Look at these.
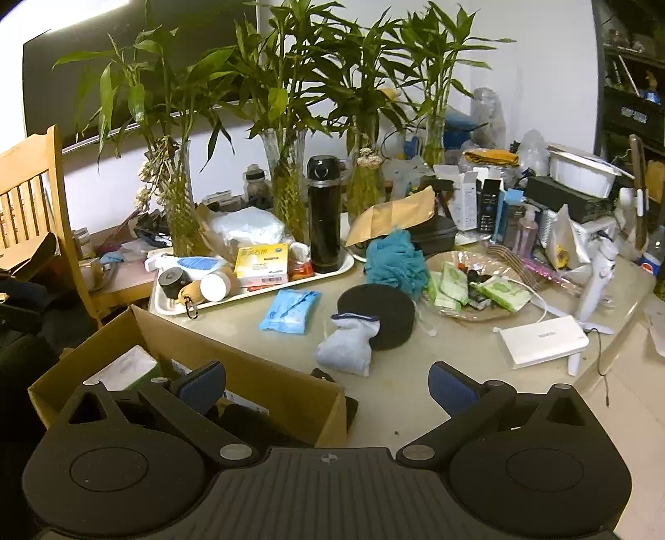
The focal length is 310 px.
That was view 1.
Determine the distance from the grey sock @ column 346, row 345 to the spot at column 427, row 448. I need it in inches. Somewhere around 14.2 inches.
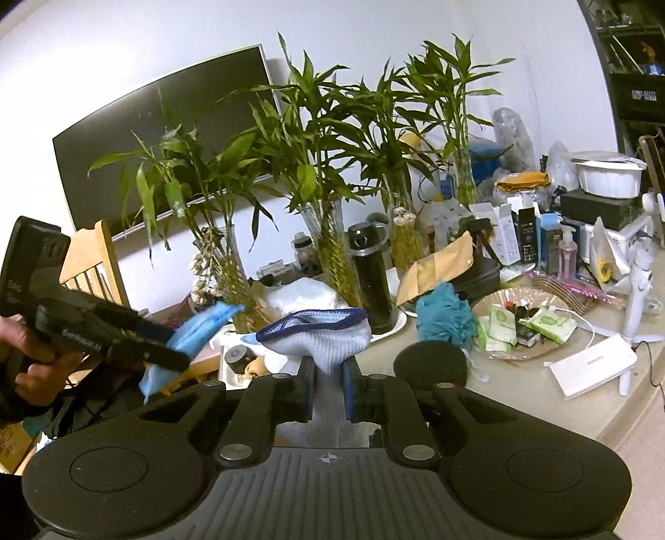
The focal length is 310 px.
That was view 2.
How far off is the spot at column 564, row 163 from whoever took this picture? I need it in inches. Approximately 29.5 inches.
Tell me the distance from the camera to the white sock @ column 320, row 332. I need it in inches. About 4.7 inches from the camera.
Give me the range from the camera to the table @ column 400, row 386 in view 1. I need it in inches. Approximately 16.3 inches.
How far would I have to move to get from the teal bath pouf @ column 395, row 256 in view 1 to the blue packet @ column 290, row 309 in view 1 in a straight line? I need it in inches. I'd say 8.0 inches.
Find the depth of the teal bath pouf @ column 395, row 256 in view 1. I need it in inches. About 20.9 inches.
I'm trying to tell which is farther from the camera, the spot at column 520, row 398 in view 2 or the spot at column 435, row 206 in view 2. The more distant is the spot at column 435, row 206 in view 2.
